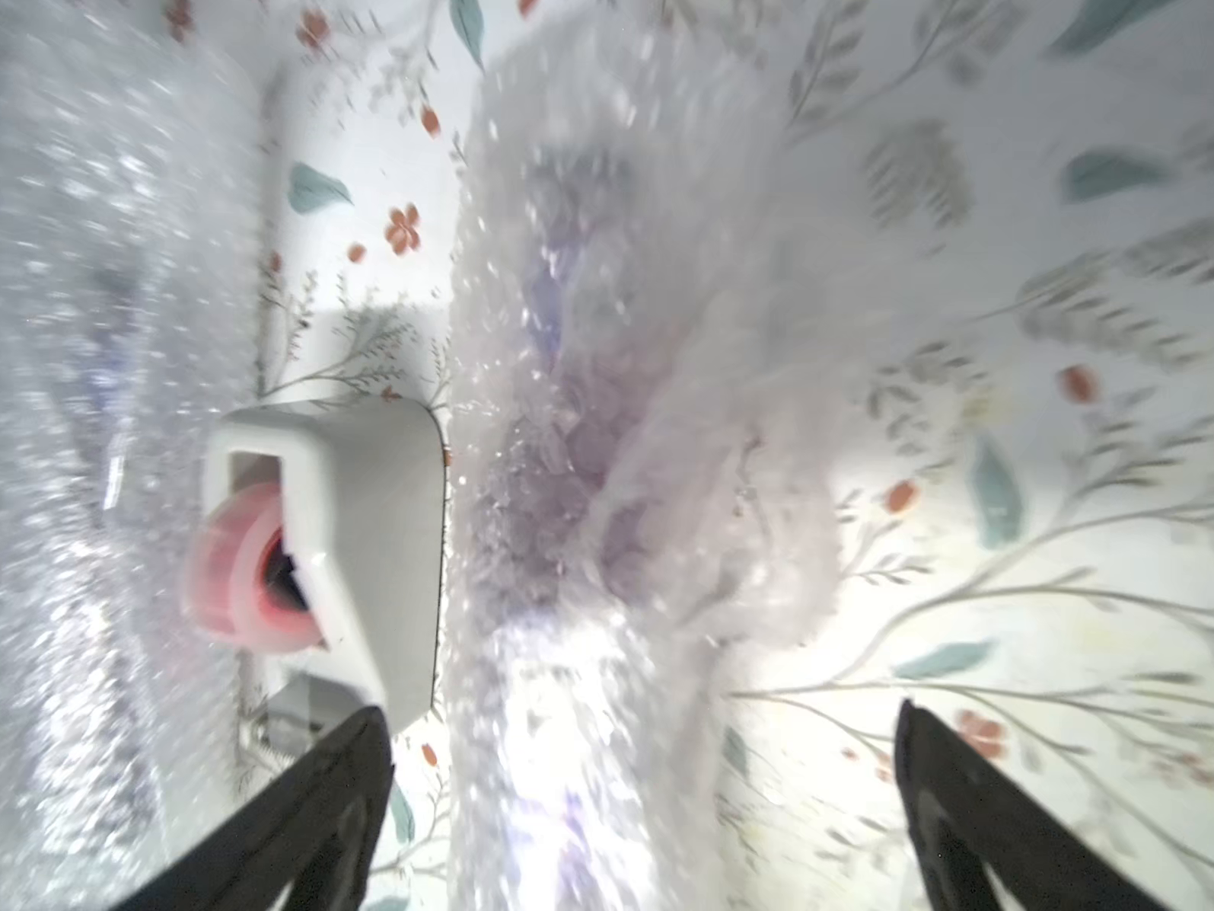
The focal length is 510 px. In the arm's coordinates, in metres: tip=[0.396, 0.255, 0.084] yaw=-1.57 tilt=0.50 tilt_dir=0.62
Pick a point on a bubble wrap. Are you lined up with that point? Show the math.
Bubble wrap: pixel (110, 249)
Going straight down, the gripper lands at: (722, 603)
Gap right in the image ≈ -0.197 m
Gap up in the image ≈ 0.106 m
Image right, in the arm's axes = (cos(yaw), sin(yaw)) = (cos(-1.57), sin(-1.57)) = (0.001, -1.000)
Image up, in the arm's axes = (-sin(yaw), cos(yaw)) = (1.000, 0.001)
Move = gap right * image right + gap up * image up = -0.197 * (0.001, -1.000) + 0.106 * (1.000, 0.001) = (0.106, 0.197) m
Goal = tip + move = (0.396, 0.255) + (0.106, 0.197) = (0.502, 0.452) m
Length of the move = sqrt(0.106^2 + 0.197^2) = 0.224 m
Lined up (within 0.02 m)? 0.224 >= 0.02, so no
